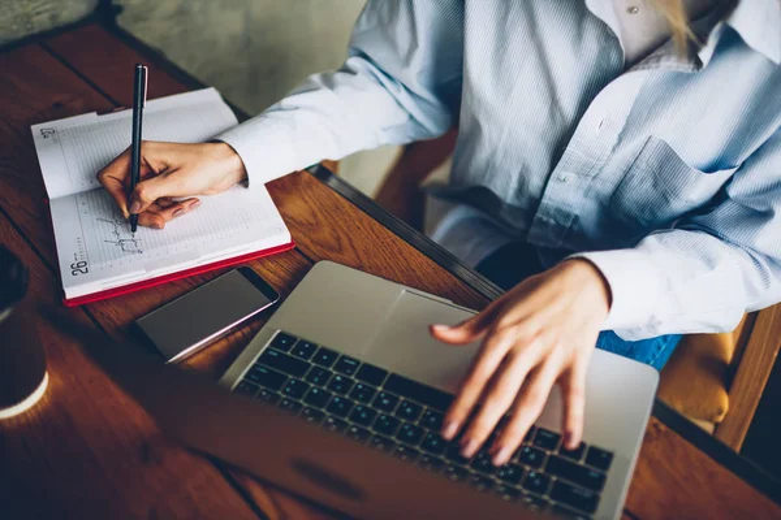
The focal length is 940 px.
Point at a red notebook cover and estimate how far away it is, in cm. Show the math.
Pixel: (175, 277)
Opposite edges: (65, 306), (294, 243)
Span in the image = sqrt((294 - 65)**2 + (306 - 243)**2) = 238 px
Physical span ~ 20.1 cm
Distance from the camera = focal length * physical span / span in the image = 940 * 20.1 / 238 = 79.4 cm
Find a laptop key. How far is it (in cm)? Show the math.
Pixel: (418, 393)
Opposite edges: (385, 381), (449, 403)
Span in the image = sqrt((449 - 385)**2 + (403 - 381)**2) = 68 px
Physical span ~ 5.2 cm
Distance from the camera = focal length * physical span / span in the image = 940 * 5.2 / 68 = 71.9 cm
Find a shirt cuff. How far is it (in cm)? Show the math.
Pixel: (628, 290)
Opposite edges: (613, 250), (644, 337)
Span in the image = sqrt((644 - 613)**2 + (337 - 250)**2) = 92 px
Physical span ~ 7.7 cm
Distance from the camera = focal length * physical span / span in the image = 940 * 7.7 / 92 = 78.7 cm
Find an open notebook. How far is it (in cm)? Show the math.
Pixel: (107, 229)
Opposite edges: (47, 187), (289, 232)
Span in the image = sqrt((289 - 47)**2 + (232 - 187)**2) = 246 px
Physical span ~ 22.3 cm
Distance from the camera = focal length * physical span / span in the image = 940 * 22.3 / 246 = 85.2 cm
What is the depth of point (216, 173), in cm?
87.6
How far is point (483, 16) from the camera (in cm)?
92.5
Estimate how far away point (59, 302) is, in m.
0.796
